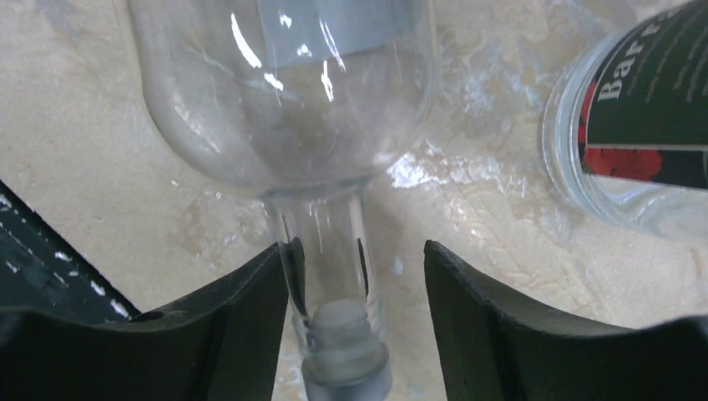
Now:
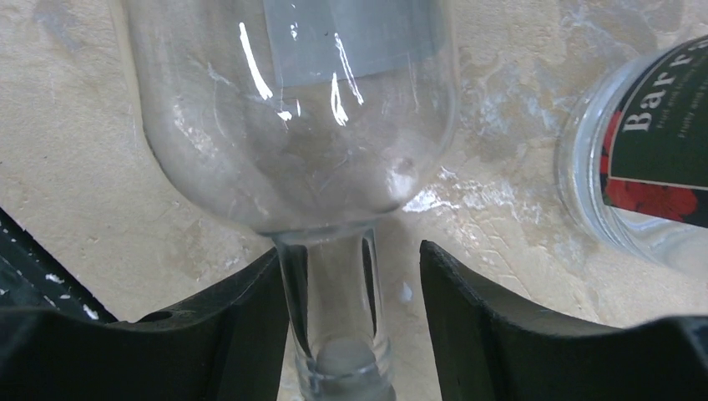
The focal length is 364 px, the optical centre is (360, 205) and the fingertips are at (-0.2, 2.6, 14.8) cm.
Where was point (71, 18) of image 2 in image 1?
[71, 8]
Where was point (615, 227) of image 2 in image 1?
[598, 199]
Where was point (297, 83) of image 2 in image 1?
[288, 64]
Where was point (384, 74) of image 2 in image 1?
[370, 53]
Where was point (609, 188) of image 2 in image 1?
[587, 157]
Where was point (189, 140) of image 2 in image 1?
[187, 124]
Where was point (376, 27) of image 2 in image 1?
[363, 7]
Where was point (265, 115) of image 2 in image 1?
[260, 97]
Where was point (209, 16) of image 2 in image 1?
[203, 2]
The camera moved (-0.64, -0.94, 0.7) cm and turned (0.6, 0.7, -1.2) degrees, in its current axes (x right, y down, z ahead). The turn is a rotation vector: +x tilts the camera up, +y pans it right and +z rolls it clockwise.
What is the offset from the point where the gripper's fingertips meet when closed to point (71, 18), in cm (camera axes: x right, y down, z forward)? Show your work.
Same point in image 1: (71, 8)
Lens distortion: small, but there's too little parallax to triangulate reliably
Depth by eye ~ 14.3 cm
Right of the camera ~ -11.5 cm
Down from the camera ~ -7.4 cm
Offset = (right, down, depth) - fingertips = (-11.5, -7.4, 14.3) - (-0.2, 2.6, 14.8) = (-11.3, -10.0, -0.5) cm
If I closed now, would that point be between the fingertips? no
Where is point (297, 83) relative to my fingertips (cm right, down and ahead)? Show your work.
Same point in image 1: (288, 64)
Lens distortion: small
Without the rotation = (288, 64) rotated by (-0.6, -0.7, 1.2) degrees = (287, 67)
Shift in y = 67 - 83 = -16 px
Pixels from centre = 67 - 205 = -138 px
Depth = (focal length * move down - pixels from centre * move ahead) / shift = (364 * (-0.94) - (-138) * 0.7) / (-16) = (-342.16 - (-96.6)) / (-16) = -245.56 / (-16) = 15.3 cm
Right of the camera = (x - centre x) * depth / focal length = (297 - 360) * 15.3 / 364 = -2.6 cm
Down from the camera = (y - centre y) * depth / focal length = (83 - 205) * 15.3 / 364 = -5.1 cm
Offset = (right, down, depth) - fingertips = (-2.6, -5.1, 15.3) - (-0.2, 2.6, 14.8) = (-2.4, -7.7, 0.5) cm
If I closed now, would that point be between the fingertips? no
